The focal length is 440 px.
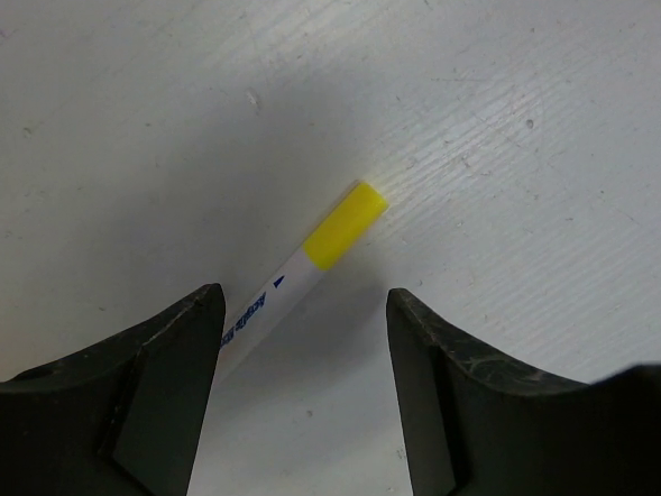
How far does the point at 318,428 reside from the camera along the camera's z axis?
6.99 inches

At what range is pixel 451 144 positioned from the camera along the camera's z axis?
0.478 ft

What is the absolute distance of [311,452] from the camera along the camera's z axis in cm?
18.1

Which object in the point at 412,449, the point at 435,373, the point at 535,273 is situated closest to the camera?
the point at 435,373

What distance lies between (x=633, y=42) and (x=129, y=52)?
156 millimetres

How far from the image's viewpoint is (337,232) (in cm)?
14.6

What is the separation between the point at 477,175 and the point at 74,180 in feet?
0.431

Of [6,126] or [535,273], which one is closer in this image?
[6,126]

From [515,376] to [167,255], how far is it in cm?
11.5

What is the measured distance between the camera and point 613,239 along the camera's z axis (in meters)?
0.163

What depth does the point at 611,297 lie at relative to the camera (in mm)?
172

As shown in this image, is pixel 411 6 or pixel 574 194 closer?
pixel 411 6

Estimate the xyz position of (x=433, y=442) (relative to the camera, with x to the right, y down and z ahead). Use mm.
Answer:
(21, 39, 89)

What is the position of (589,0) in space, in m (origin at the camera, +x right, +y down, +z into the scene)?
(0.079, -0.076, 0.135)

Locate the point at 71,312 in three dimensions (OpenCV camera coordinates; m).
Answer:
(-0.091, 0.023, 0.151)

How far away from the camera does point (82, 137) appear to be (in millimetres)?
133

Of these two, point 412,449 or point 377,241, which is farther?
point 377,241

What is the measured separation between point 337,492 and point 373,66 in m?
0.171

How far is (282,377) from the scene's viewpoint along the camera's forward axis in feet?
0.551

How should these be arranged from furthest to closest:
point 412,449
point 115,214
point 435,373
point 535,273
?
point 535,273 → point 115,214 → point 412,449 → point 435,373

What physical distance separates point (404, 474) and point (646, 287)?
12.4 cm

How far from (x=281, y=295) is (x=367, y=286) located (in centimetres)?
3.1

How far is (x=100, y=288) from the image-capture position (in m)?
0.149
